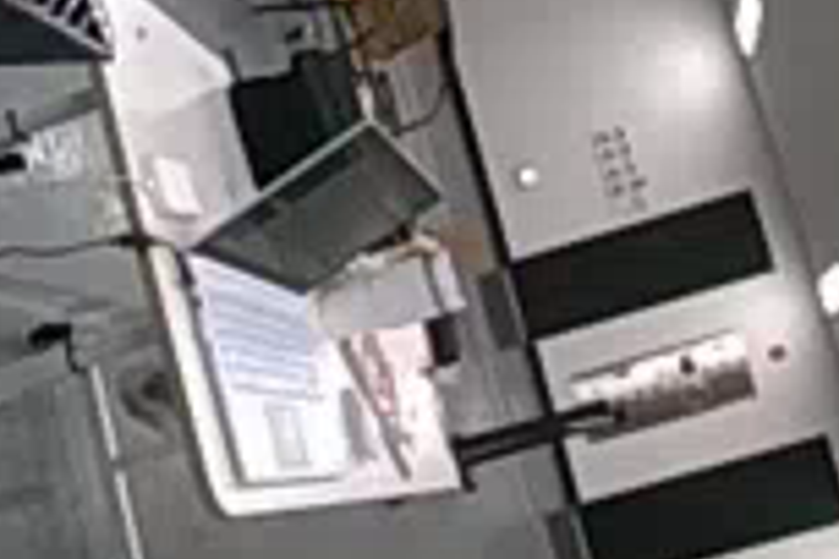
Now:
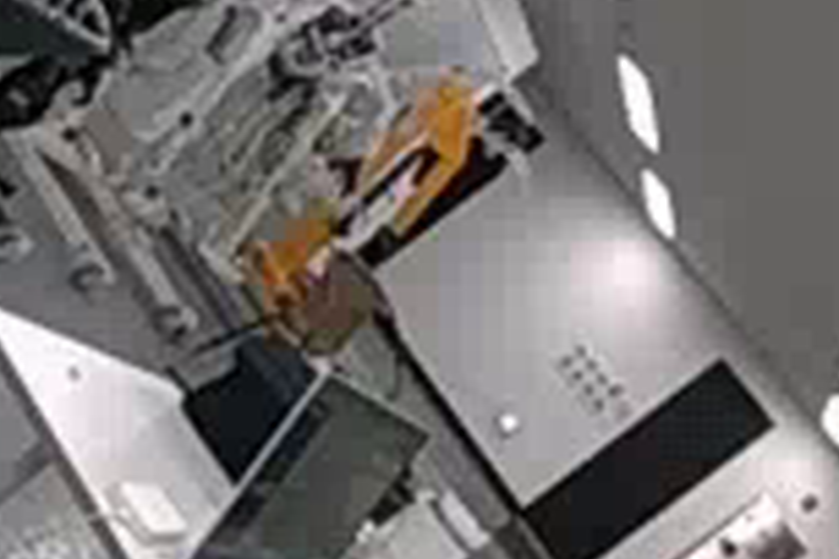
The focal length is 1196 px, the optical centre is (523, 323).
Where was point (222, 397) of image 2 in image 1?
[268, 97]
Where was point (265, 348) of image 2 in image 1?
[323, 63]
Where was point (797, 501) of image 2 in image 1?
[767, 346]
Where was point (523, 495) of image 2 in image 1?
[517, 250]
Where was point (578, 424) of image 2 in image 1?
[591, 202]
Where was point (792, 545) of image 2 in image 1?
[745, 384]
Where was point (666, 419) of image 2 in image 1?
[675, 226]
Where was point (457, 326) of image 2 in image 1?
[512, 69]
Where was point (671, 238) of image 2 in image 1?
[748, 56]
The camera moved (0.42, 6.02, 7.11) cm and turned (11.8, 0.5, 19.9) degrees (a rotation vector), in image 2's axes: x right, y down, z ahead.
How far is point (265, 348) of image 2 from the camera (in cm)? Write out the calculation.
Match in image 1: (323, 63)
Lens distortion: small
With the camera's turn undone = (323, 63) rotated by (-11.8, -0.5, -19.9) degrees = (282, 392)
Parallax in y = 392 − 348 = 44 px
Pixels from centre = 392 − 323 = 69 px
Depth = (focal length × move down − pixels from centre × move ahead) / parallax = (1196 × 6.02 − 69 × 7.11) / 44 = (7199.92 − 490.59) / 44 = 6709.33 / 44 = 152.5 cm
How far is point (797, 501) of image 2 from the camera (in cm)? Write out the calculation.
Match in image 1: (767, 346)
Lens distortion: small
With the camera's turn undone = (767, 346) rotated by (-11.8, -0.5, -19.9) degrees = (797, 506)
Parallax in y = 506 − 501 = 5 px, too small to triangulate
Estimated depth ≈ 886.9 cm
